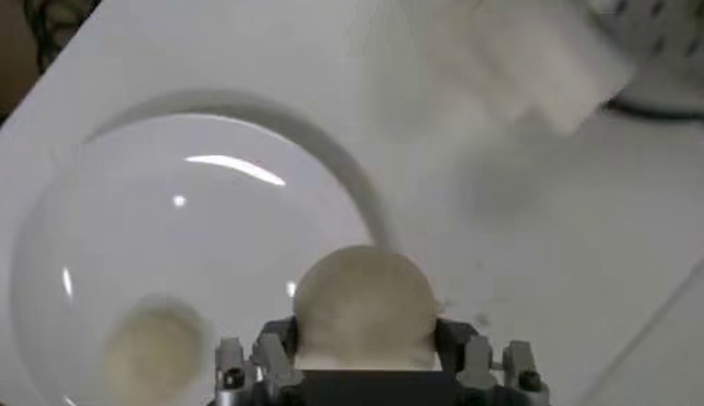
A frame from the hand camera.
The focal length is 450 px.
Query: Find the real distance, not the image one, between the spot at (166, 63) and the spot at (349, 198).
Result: 207 millimetres
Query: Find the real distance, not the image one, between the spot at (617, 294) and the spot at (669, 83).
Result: 231 millimetres
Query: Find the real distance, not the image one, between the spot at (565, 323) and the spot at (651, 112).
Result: 242 millimetres
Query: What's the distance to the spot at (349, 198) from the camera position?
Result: 440 millimetres
